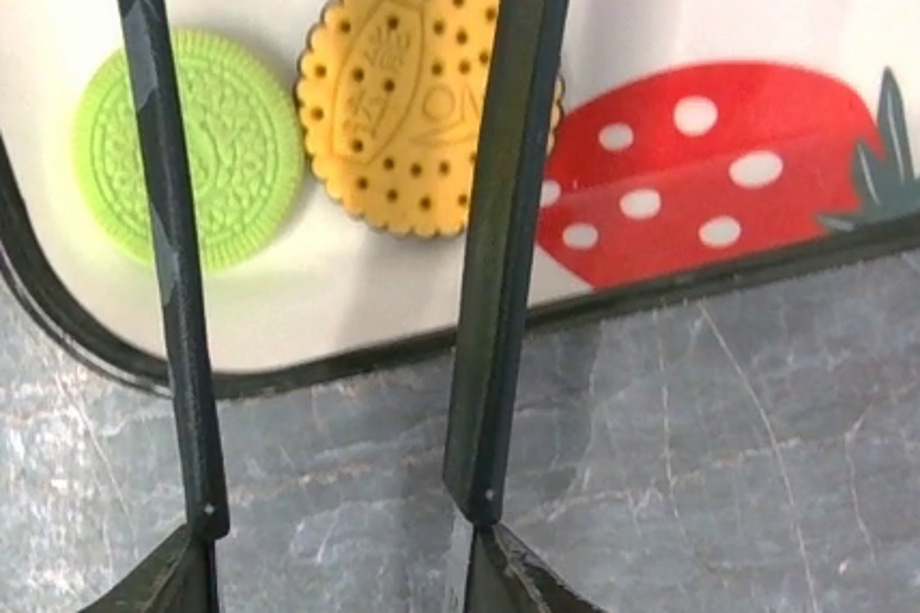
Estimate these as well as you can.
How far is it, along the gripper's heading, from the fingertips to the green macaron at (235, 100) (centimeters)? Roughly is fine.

about 8 centimeters

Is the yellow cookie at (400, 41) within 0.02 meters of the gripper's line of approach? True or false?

false

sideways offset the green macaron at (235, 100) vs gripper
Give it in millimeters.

left 20 millimeters

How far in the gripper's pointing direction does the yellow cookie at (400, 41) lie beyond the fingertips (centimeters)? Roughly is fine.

about 8 centimeters

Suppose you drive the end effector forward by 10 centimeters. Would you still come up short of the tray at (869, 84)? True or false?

false

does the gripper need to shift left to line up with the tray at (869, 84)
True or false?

false

